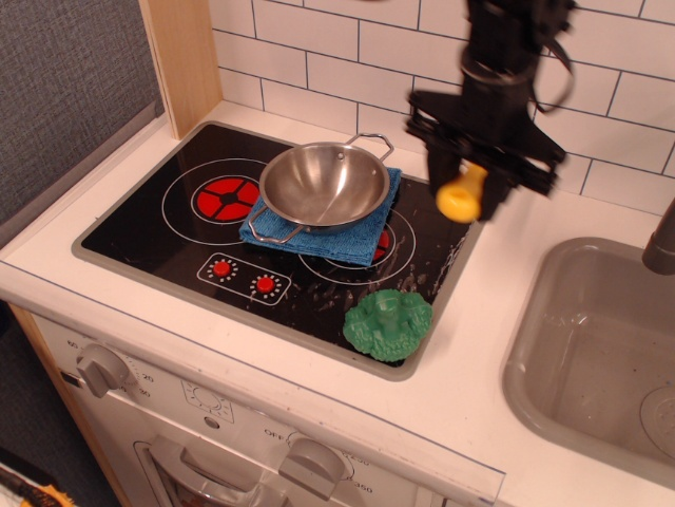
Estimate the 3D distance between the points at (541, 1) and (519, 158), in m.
0.102
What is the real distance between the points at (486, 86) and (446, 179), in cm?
9.6
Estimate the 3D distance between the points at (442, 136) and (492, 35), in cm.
8.1
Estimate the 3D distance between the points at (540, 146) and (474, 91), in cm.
5.2
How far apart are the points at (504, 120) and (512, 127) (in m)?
0.016
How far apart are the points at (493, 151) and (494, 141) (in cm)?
2.1
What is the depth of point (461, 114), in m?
0.376
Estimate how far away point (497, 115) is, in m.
0.361
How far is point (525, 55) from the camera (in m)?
0.341
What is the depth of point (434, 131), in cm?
40.2
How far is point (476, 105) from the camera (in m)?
0.365
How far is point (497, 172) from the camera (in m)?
0.384
